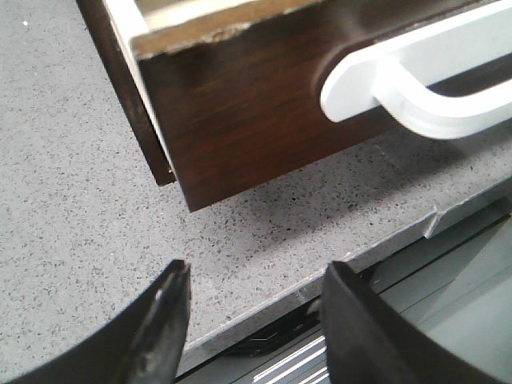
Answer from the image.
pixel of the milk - not found
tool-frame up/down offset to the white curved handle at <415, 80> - up 55 millimeters
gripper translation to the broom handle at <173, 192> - no broom handle in view
